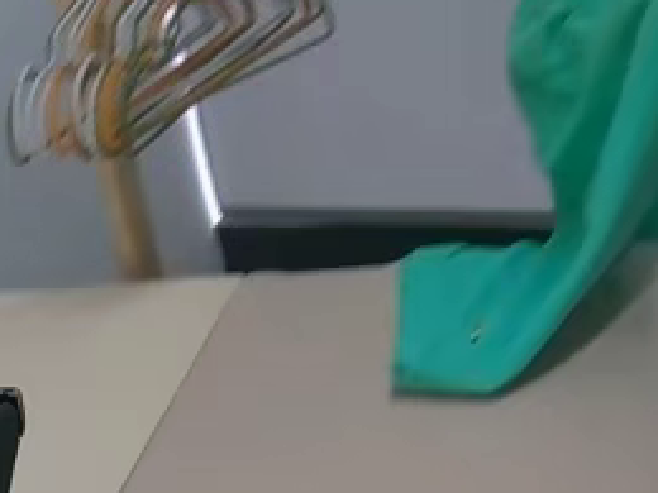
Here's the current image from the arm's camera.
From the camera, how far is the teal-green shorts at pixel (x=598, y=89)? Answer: 62.0 cm.
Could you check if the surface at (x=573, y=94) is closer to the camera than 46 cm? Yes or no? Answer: No.
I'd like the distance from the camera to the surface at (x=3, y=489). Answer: 9.3 cm.
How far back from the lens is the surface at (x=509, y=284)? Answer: 65.8 cm.
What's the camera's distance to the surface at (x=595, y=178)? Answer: 61.1 cm.
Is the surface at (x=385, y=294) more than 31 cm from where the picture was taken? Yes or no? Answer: Yes.
